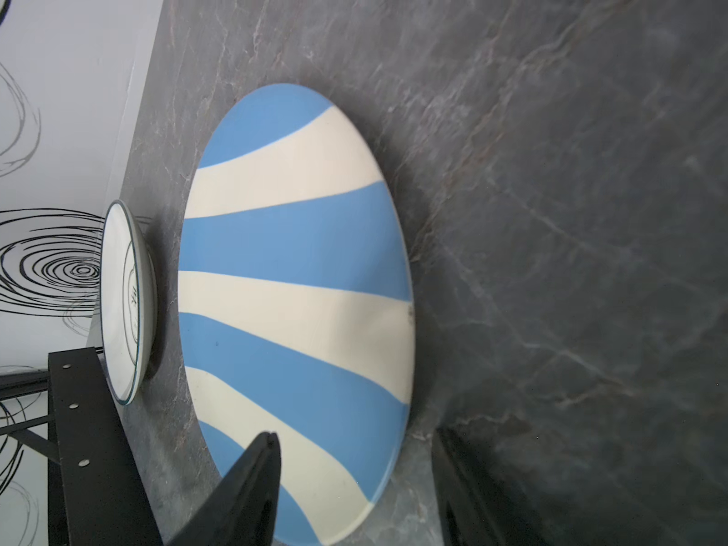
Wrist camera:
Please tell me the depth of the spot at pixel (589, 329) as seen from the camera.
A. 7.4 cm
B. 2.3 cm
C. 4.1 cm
A
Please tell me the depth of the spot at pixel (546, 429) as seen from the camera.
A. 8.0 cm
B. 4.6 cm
A
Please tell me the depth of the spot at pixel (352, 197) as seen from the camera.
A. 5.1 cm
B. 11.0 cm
B
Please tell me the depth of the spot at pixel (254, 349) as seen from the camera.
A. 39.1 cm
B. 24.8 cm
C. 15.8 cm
C
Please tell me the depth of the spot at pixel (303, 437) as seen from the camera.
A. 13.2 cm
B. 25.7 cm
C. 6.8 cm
A
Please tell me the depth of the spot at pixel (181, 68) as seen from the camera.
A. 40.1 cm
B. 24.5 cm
B
